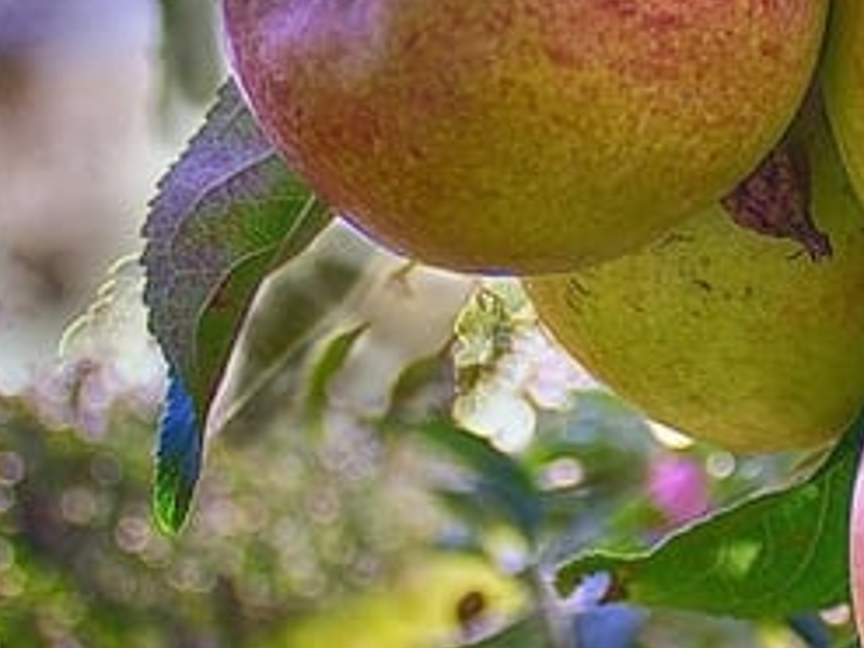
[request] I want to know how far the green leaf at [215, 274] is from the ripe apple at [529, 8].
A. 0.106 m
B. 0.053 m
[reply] A. 0.106 m
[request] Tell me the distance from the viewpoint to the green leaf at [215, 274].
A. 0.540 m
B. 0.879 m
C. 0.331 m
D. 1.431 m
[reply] A. 0.540 m
